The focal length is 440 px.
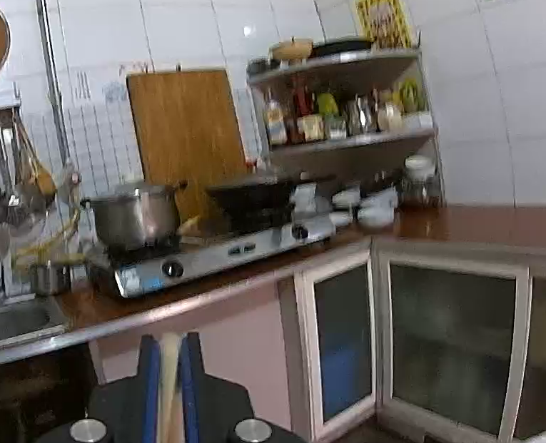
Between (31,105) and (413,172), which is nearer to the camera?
(31,105)

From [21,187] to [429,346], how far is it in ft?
4.588

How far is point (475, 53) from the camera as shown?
1.489m

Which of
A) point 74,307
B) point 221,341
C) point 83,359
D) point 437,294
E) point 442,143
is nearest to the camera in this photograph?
point 83,359

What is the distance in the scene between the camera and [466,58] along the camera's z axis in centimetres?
152.9

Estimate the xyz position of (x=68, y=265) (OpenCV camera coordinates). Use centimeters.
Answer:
(-63.7, 13.8, 127.2)

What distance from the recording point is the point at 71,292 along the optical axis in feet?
3.942

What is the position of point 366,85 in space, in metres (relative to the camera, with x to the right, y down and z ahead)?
(0.425, -0.580, 1.824)

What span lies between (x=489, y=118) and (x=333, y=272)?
2.894 feet

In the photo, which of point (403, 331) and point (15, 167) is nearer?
point (15, 167)

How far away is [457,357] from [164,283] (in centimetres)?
90.4

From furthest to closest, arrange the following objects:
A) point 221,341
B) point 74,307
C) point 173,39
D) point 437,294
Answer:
point 173,39
point 437,294
point 221,341
point 74,307

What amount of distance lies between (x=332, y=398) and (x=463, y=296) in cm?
53.6

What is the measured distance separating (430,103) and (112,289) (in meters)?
1.431

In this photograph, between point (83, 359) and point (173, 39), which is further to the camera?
point (173, 39)

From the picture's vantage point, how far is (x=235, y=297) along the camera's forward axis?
3.843 feet

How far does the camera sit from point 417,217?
159.9 cm

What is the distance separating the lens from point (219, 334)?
113.6 cm

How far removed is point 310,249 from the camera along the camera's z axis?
1321 millimetres

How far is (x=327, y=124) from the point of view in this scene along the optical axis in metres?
1.736

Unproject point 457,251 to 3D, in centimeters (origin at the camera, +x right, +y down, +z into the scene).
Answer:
(51.4, 7.7, 114.0)

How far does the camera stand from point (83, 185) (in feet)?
4.564

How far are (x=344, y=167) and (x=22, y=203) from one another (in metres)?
1.383
